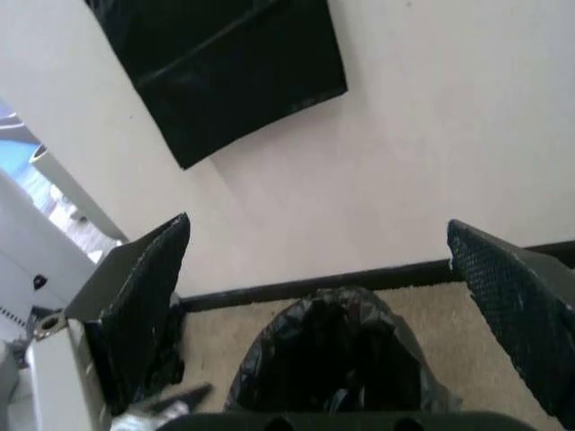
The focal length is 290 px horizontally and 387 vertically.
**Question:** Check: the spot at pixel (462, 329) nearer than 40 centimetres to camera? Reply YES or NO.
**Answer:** NO.

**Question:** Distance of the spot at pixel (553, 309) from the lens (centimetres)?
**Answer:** 7.1

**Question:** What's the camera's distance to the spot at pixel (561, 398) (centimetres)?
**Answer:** 7.2

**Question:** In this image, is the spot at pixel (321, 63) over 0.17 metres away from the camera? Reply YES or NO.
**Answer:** YES.

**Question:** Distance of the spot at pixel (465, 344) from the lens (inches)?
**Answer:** 21.6

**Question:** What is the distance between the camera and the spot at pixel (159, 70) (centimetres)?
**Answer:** 43.3

